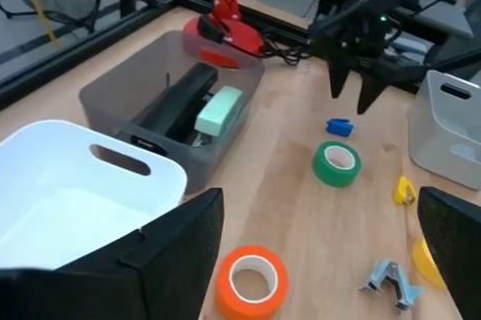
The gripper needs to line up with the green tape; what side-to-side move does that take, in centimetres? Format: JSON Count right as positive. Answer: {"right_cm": 5.3}
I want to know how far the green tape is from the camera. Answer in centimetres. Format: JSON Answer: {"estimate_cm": 43.5}
